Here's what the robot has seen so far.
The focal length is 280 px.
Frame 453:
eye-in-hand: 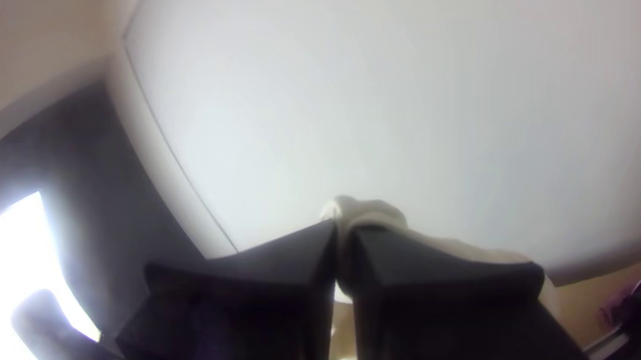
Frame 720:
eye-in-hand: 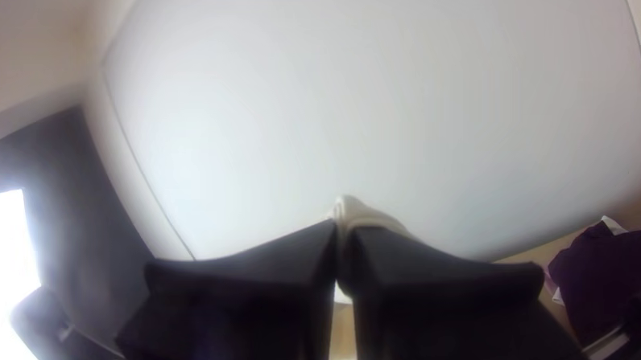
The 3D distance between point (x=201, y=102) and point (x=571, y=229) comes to 1.177 meters.
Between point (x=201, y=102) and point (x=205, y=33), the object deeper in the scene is point (x=201, y=102).
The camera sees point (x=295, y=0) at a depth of 0.557 meters.
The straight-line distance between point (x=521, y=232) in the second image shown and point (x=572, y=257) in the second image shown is 0.316 meters.
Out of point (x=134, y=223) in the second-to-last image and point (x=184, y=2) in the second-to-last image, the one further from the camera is point (x=134, y=223) in the second-to-last image.
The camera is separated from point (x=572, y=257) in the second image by 0.294 meters.
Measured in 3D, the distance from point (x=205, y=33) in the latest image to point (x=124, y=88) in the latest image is 0.631 meters.
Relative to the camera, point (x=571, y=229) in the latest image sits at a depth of 0.516 meters.
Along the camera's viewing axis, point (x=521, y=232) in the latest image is 0.583 meters out.
